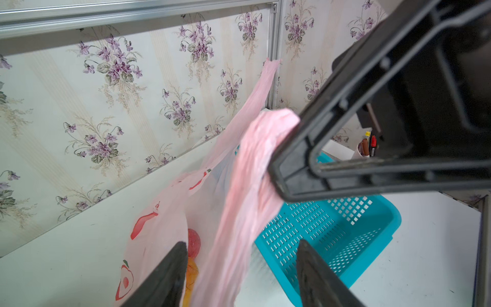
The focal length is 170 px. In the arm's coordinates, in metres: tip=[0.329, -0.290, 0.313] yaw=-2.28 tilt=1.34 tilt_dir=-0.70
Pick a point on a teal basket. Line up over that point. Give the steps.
Teal basket: pixel (348, 227)
Going straight down, the gripper lands: below the picture
Gap right in the picture ≈ 0.233 m
Gap up in the picture ≈ 0.159 m
Picture right, in the arm's axes = (cos(yaw), sin(yaw)) = (cos(-2.28), sin(-2.28)) = (-0.651, -0.759)
Picture up, in the arm's axes = (-sin(yaw), cos(yaw)) = (0.759, -0.651)
Move = gap right × picture right + gap up × picture up = 0.233 × (-0.651, -0.759) + 0.159 × (0.759, -0.651) = (-0.031, -0.280) m
Target = tip + move = (0.329, -0.290) + (-0.031, -0.280) = (0.298, -0.570) m
Distance to move = √((-0.031)² + (-0.280)²) = 0.282 m
Lined up before moving (within 0.02 m)? 0.282 ≥ 0.02, so no
